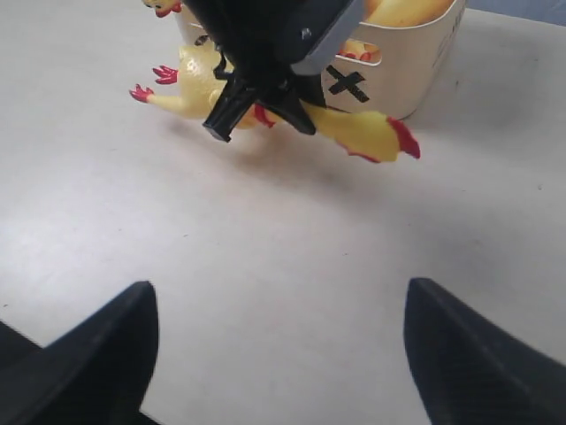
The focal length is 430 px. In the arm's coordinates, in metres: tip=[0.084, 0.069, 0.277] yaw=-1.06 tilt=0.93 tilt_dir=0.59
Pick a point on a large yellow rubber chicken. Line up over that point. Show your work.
Large yellow rubber chicken: pixel (372, 136)
Spot straight below the gripper: (310, 423)
Offset right in the picture: about 0.058 m
Offset up in the picture: about 0.182 m
Picture right, in the arm's axes = (cos(yaw), sin(yaw)) = (cos(-1.06), sin(-1.06)) = (0.489, -0.872)
Picture up, in the arm's axes = (-sin(yaw), cos(yaw)) = (0.872, 0.489)
Move = offset right * picture right + offset up * picture up = 0.058 * (0.489, -0.872) + 0.182 * (0.872, 0.489) = (0.187, 0.038) m
Goal = tip + move = (0.084, 0.069) + (0.187, 0.038) = (0.271, 0.107) m
Distance to move = sqrt(0.187^2 + 0.038^2) = 0.191 m
Lined up before moving (within 0.02 m)? 0.191 >= 0.02, so no
